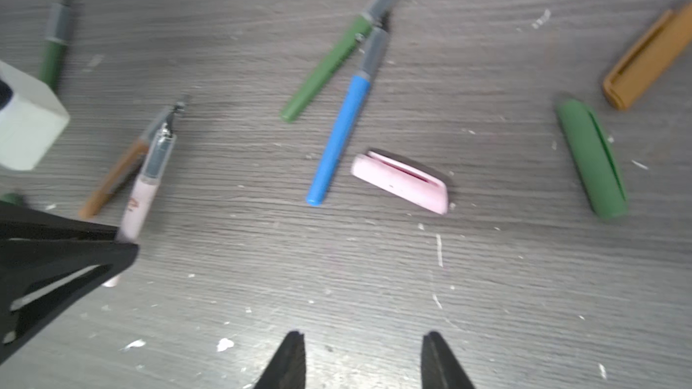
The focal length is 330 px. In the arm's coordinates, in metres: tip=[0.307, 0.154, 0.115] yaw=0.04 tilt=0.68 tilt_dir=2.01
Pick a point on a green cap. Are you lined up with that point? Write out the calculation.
Green cap: at (601, 177)
Going straight down, the gripper lands at: (423, 280)
Offset right in the picture ≈ 0.090 m
Offset up in the picture ≈ 0.052 m
Picture right, in the arm's axes = (cos(yaw), sin(yaw)) = (cos(0.04), sin(0.04)) = (0.999, 0.040)
Picture up, in the arm's axes = (-sin(yaw), cos(yaw)) = (-0.040, 0.999)
Move = offset right * picture right + offset up * picture up = 0.090 * (0.999, 0.040) + 0.052 * (-0.040, 0.999) = (0.088, 0.056) m
Goal = tip + move = (0.307, 0.154) + (0.088, 0.056) = (0.395, 0.210) m
Distance to move = sqrt(0.088^2 + 0.056^2) = 0.104 m
Lined up (within 0.02 m)? 0.104 >= 0.02, so no
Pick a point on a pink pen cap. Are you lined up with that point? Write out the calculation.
Pink pen cap: at (377, 170)
Going straight down, the gripper lands at: (423, 280)
Offset right in the picture ≈ -0.025 m
Offset up in the picture ≈ 0.059 m
Picture right, in the arm's axes = (cos(yaw), sin(yaw)) = (cos(0.04), sin(0.04)) = (0.999, 0.040)
Picture up, in the arm's axes = (-sin(yaw), cos(yaw)) = (-0.040, 0.999)
Move = offset right * picture right + offset up * picture up = -0.025 * (0.999, 0.040) + 0.059 * (-0.040, 0.999) = (-0.027, 0.058) m
Goal = tip + move = (0.307, 0.154) + (-0.027, 0.058) = (0.280, 0.212) m
Distance to move = sqrt((-0.027)^2 + 0.058^2) = 0.064 m
Lined up (within 0.02 m)? 0.064 >= 0.02, so no
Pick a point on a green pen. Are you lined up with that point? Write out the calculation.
Green pen: at (377, 7)
Going straight down, the gripper lands at: (423, 280)
Offset right in the picture ≈ -0.025 m
Offset up in the picture ≈ 0.156 m
Picture right, in the arm's axes = (cos(yaw), sin(yaw)) = (cos(0.04), sin(0.04)) = (0.999, 0.040)
Picture up, in the arm's axes = (-sin(yaw), cos(yaw)) = (-0.040, 0.999)
Move = offset right * picture right + offset up * picture up = -0.025 * (0.999, 0.040) + 0.156 * (-0.040, 0.999) = (-0.031, 0.155) m
Goal = tip + move = (0.307, 0.154) + (-0.031, 0.155) = (0.276, 0.309) m
Distance to move = sqrt((-0.031)^2 + 0.155^2) = 0.158 m
Lined up (within 0.02 m)? 0.158 >= 0.02, so no
